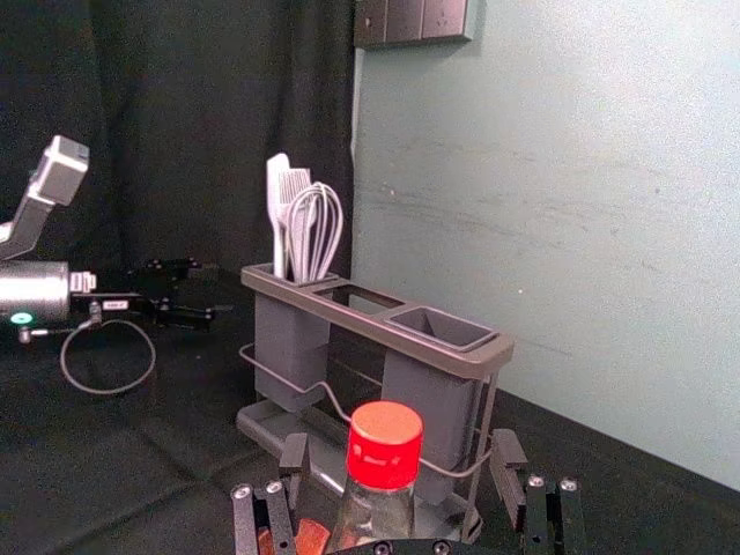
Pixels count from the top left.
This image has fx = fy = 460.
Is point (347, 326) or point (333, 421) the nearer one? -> Point (347, 326).
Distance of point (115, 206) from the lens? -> 32.4 inches.
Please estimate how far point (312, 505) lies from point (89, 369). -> 12.7 inches.
